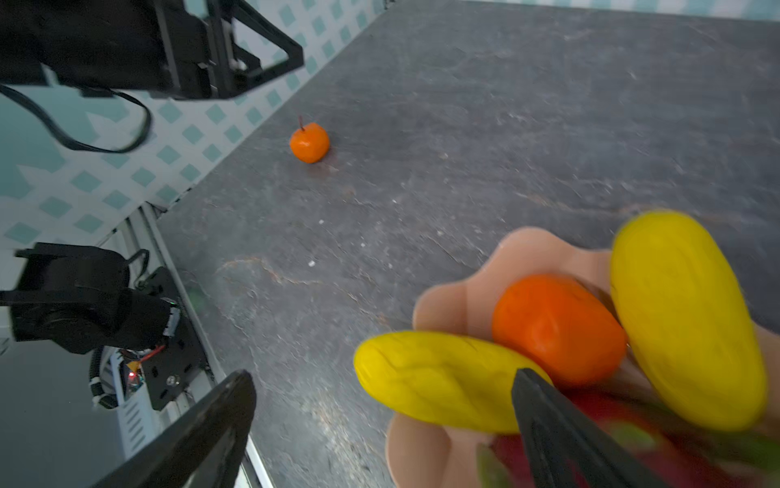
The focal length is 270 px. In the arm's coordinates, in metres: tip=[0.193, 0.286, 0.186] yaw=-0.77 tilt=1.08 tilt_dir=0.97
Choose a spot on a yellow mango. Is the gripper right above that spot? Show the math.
Yellow mango: pixel (440, 377)
Going straight down, the gripper lands at: (423, 404)
Offset right in the picture ≈ 0.012 m
Offset up in the picture ≈ 0.012 m
Picture right, in the arm's axes = (cos(yaw), sin(yaw)) = (cos(-0.77), sin(-0.77)) = (0.718, -0.696)
Picture up, in the arm's axes = (-sin(yaw), cos(yaw)) = (0.696, 0.718)
Move = offset right × picture right + offset up × picture up = 0.012 × (0.718, -0.696) + 0.012 × (0.696, 0.718) = (0.017, 0.000) m
Goal = tip + move = (0.193, 0.286) + (0.017, 0.000) = (0.210, 0.286) m
Distance to move = √(0.017² + 0.000²) = 0.017 m
Lined up (within 0.02 m)? 0.017 < 0.02, so yes
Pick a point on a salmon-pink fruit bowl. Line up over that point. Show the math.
Salmon-pink fruit bowl: pixel (432, 460)
Going straight down, the gripper lands at: (423, 404)
Offset right in the picture ≈ -0.005 m (measured in the arm's xy plane; from this camera angle, the point appears right of the landing spot)
Offset up in the picture ≈ -0.029 m
Picture right, in the arm's axes = (cos(yaw), sin(yaw)) = (cos(-0.77), sin(-0.77)) = (0.718, -0.696)
Picture up, in the arm's axes = (-sin(yaw), cos(yaw)) = (0.696, 0.718)
Move = offset right × picture right + offset up × picture up = -0.005 × (0.718, -0.696) + (-0.029) × (0.696, 0.718) = (-0.024, -0.017) m
Goal = tip + move = (0.193, 0.286) + (-0.024, -0.017) = (0.169, 0.269) m
Distance to move = √((-0.024)² + (-0.017)²) = 0.029 m
Lined up before moving (within 0.02 m)? 0.029 ≥ 0.02, so no
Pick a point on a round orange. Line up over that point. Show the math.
Round orange: pixel (553, 322)
Going straight down, the gripper lands at: (423, 404)
Offset right in the picture ≈ 0.085 m
Offset up in the picture ≈ 0.039 m
Picture right, in the arm's axes = (cos(yaw), sin(yaw)) = (cos(-0.77), sin(-0.77)) = (0.718, -0.696)
Picture up, in the arm's axes = (-sin(yaw), cos(yaw)) = (0.696, 0.718)
Move = offset right × picture right + offset up × picture up = 0.085 × (0.718, -0.696) + 0.039 × (0.696, 0.718) = (0.088, -0.031) m
Goal = tip + move = (0.193, 0.286) + (0.088, -0.031) = (0.281, 0.255) m
Distance to move = √(0.088² + (-0.031)²) = 0.093 m
Lined up before moving (within 0.02 m)? 0.093 ≥ 0.02, so no
